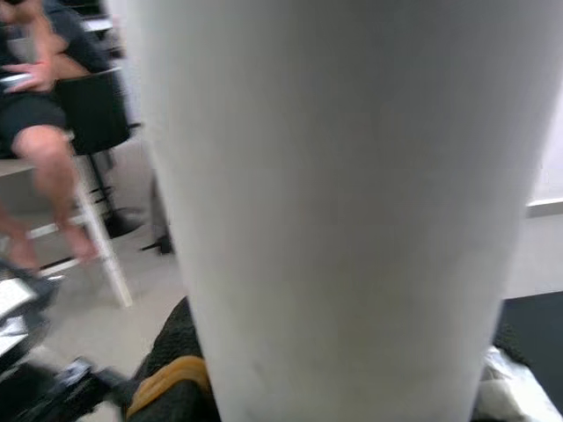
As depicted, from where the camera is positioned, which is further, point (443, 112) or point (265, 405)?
point (265, 405)

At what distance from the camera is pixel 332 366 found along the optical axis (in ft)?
0.187

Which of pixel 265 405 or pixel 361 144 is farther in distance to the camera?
pixel 265 405

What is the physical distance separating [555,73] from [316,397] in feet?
0.192

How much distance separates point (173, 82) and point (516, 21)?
1.52 inches

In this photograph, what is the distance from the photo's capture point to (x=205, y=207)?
0.163ft

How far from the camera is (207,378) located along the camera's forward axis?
68 millimetres

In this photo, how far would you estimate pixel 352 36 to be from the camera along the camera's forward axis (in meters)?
0.037

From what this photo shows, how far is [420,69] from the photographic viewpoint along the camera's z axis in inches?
1.49

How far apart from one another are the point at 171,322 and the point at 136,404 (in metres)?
0.015

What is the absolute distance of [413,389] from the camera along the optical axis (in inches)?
2.41

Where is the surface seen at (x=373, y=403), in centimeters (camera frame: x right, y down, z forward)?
(1.6, 3.5, 6.2)

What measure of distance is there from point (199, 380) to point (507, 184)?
2.41 inches

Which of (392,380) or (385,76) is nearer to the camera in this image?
(385,76)

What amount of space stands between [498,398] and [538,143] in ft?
0.150

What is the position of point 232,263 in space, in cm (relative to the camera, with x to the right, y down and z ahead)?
(-0.7, 0.8, 5.2)

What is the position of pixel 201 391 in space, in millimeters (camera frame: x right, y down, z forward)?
(-15, 35, 66)

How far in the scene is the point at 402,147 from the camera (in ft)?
0.134

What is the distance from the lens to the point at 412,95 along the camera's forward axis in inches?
1.53

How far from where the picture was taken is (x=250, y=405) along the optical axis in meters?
0.064
